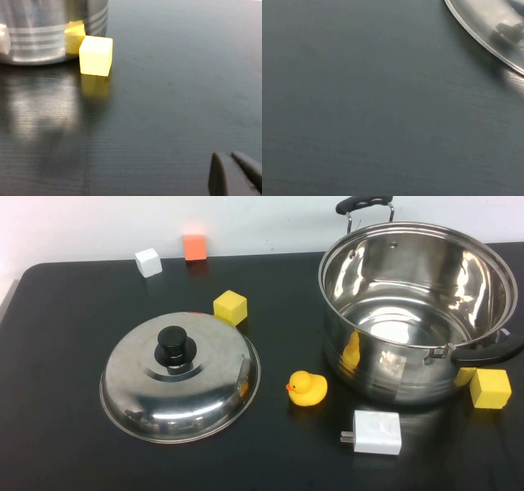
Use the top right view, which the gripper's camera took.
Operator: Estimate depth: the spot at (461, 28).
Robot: 345 millimeters
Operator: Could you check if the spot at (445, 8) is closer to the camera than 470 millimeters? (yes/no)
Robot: yes
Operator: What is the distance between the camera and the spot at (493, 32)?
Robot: 336 millimeters
